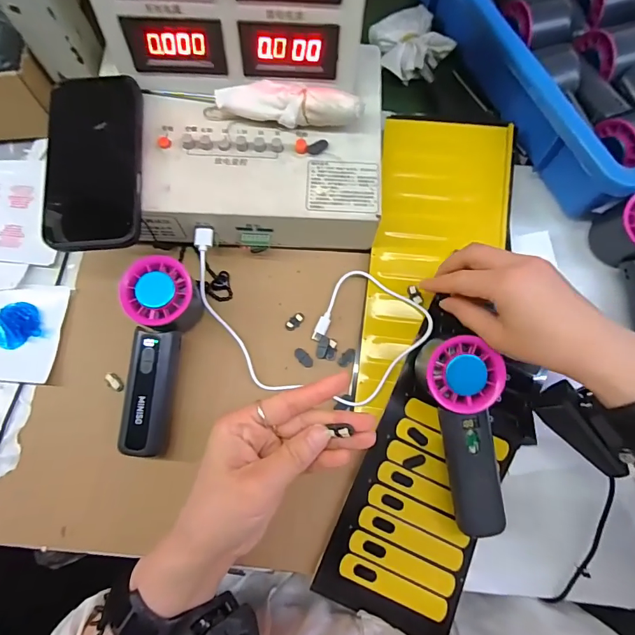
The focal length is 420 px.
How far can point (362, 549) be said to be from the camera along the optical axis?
13.06 inches

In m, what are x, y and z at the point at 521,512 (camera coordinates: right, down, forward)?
(0.172, 0.165, 0.350)

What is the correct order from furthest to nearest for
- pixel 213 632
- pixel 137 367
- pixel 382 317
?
pixel 382 317, pixel 137 367, pixel 213 632

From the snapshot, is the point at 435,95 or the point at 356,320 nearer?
the point at 356,320

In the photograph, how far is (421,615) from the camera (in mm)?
325

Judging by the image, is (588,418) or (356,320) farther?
(356,320)

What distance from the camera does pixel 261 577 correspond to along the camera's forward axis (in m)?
0.392

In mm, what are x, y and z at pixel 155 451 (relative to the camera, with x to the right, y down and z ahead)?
(-131, 109, 332)

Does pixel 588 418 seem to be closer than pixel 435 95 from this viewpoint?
Yes

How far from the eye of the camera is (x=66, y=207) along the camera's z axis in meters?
0.335

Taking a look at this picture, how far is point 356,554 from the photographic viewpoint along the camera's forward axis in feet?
1.082

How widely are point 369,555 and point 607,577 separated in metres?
0.206

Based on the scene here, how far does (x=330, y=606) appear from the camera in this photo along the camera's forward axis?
32.4cm

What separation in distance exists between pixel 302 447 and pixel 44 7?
38.0 centimetres

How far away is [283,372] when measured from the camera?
1.198ft

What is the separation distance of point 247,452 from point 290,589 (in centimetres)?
18.9

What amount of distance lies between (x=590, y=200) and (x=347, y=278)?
0.234 m

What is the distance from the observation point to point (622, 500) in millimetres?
340

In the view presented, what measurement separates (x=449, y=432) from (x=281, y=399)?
0.156 m

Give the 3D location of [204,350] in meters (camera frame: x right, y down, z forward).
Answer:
(-0.102, 0.030, 0.372)

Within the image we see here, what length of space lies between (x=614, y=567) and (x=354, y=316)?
301 millimetres

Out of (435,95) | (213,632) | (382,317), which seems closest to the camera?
(213,632)

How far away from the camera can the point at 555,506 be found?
1.107 ft
